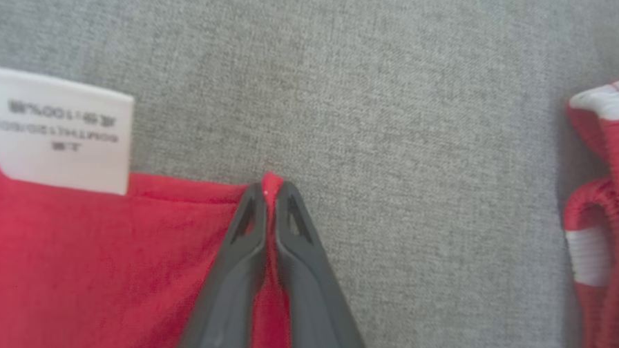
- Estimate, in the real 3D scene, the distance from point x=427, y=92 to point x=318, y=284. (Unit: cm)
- Close to 7.7 centimeters.
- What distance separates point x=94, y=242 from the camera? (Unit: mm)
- Looks like 82 millimeters.
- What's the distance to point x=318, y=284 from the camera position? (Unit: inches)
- About 2.6 inches.
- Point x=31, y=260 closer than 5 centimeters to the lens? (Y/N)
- N
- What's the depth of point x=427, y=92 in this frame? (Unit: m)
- Close to 0.115 meters.
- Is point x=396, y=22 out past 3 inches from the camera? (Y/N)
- Y
